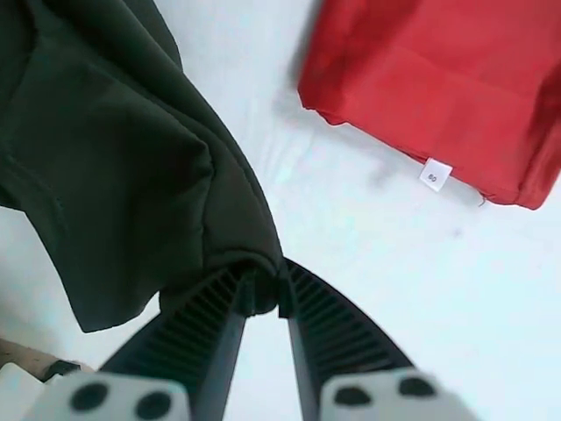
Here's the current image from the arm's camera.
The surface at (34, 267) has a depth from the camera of 9.0 in.
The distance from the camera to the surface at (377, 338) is 3.6 in.
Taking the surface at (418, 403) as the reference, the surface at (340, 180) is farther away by 6.7 in.
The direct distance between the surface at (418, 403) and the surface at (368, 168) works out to 7.2 in.
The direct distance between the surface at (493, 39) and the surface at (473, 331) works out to 7.7 in.
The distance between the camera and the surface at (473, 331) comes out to 11.2 in.
